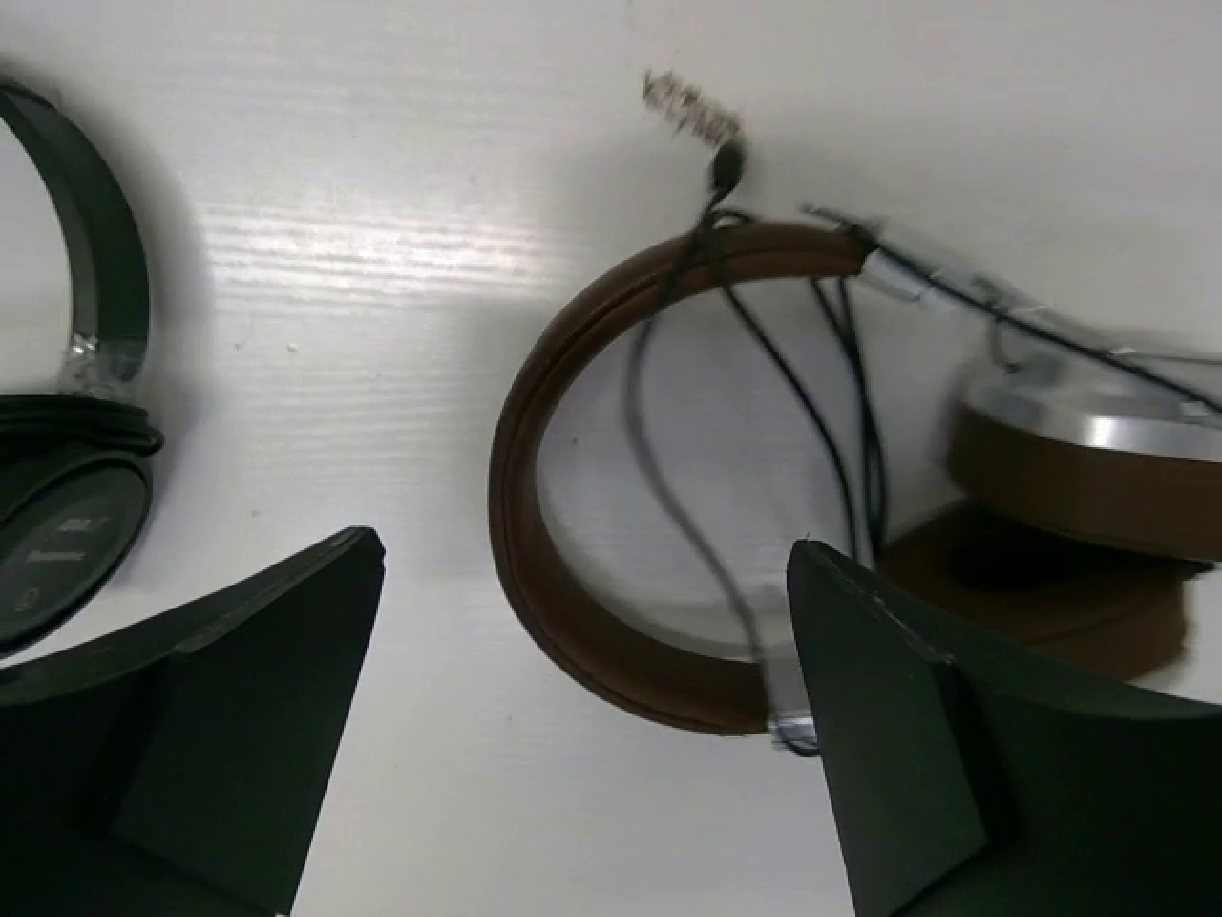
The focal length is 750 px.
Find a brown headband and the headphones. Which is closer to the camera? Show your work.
Brown headband: pixel (659, 682), depth: about 23.3 cm
Headphones: pixel (79, 447), depth: about 19.2 cm
Comparison: 19.2 < 23.3
Answer: headphones
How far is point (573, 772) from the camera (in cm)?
27.0
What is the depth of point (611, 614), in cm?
24.9
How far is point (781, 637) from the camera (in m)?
0.26
